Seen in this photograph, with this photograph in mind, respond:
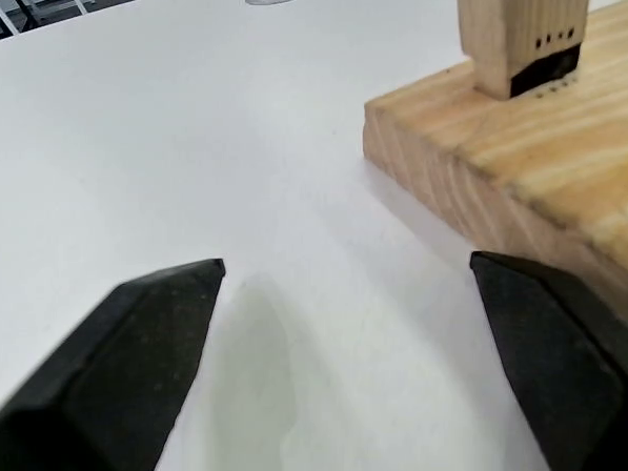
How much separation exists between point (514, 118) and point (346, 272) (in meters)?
0.075

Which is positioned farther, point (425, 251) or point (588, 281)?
point (425, 251)

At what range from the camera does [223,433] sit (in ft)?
0.280

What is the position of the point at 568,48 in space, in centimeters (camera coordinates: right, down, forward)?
(8.7, -6.4, 10.9)

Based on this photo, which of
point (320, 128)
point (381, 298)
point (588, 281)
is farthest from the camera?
point (320, 128)

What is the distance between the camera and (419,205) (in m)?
0.131

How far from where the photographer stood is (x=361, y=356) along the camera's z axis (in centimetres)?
9.3

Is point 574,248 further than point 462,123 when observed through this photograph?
No

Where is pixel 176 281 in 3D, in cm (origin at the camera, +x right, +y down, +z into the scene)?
(-3.2, 1.1, 7.5)

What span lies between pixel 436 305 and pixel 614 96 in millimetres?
90

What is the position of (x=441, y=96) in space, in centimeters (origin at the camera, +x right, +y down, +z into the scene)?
(5.0, -5.4, 12.6)

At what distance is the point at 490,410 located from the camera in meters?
0.080

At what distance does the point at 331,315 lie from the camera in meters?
0.103

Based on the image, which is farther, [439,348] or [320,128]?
[320,128]

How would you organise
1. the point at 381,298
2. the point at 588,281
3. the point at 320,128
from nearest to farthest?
the point at 588,281, the point at 381,298, the point at 320,128

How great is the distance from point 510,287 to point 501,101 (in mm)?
76

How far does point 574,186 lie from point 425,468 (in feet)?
0.265

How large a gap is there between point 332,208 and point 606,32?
13.9cm

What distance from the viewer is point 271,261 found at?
12.2 cm

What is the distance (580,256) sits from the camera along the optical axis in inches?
2.97

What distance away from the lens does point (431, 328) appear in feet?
0.314

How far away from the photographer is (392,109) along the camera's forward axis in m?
0.128

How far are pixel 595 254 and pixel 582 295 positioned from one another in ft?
0.064
